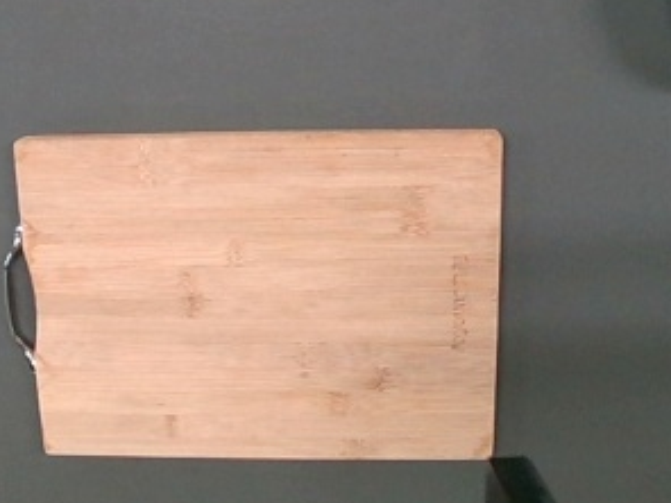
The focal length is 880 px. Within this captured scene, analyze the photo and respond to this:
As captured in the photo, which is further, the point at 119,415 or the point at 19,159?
the point at 119,415

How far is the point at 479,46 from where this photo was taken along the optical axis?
580 millimetres

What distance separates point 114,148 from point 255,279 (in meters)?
0.13

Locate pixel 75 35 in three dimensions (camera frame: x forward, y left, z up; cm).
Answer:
(58.1, 17.7, 14.8)

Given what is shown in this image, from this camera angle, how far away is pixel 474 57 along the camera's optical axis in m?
0.58

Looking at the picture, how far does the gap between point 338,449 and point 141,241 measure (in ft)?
0.69

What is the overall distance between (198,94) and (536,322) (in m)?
0.29

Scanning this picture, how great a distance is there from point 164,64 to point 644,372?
1.318 feet

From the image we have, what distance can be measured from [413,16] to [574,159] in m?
0.15

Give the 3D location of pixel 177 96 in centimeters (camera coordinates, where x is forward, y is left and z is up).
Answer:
(59.2, 10.8, 10.7)

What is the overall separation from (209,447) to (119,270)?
0.15m

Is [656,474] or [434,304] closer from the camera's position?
[434,304]

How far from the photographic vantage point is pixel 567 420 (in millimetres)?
656

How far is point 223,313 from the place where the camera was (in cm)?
62.7

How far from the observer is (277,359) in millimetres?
636

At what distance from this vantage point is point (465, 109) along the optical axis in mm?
592

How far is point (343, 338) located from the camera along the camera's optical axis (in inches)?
24.80

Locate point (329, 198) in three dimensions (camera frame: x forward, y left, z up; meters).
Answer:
(0.599, 0.005, 0.037)

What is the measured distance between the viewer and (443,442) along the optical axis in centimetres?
65.4

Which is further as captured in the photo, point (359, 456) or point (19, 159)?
point (359, 456)

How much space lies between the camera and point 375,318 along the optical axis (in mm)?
624
